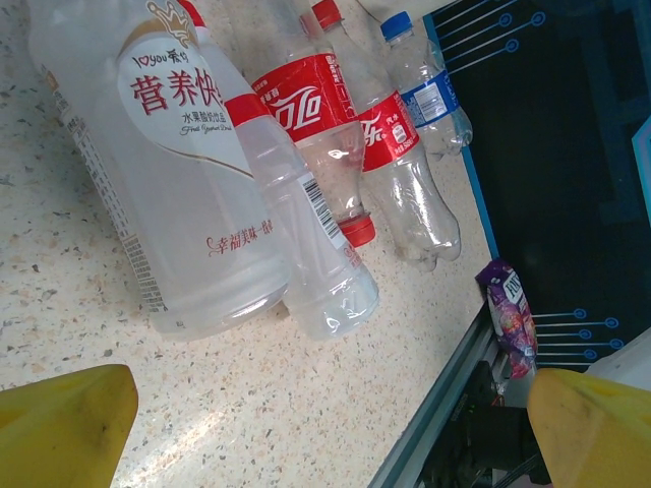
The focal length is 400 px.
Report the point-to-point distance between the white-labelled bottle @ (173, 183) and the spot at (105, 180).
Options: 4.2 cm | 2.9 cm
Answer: 2.9 cm
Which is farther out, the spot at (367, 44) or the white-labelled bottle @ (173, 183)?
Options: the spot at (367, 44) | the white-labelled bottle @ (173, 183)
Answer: the spot at (367, 44)
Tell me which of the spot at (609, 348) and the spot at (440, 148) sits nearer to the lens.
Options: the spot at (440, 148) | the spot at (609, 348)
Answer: the spot at (440, 148)
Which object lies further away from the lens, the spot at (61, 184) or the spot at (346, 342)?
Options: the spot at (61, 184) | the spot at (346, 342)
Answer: the spot at (346, 342)
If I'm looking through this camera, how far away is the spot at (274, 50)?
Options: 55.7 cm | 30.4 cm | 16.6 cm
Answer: 30.4 cm
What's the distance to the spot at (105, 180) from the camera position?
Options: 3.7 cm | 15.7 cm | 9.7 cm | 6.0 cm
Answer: 15.7 cm
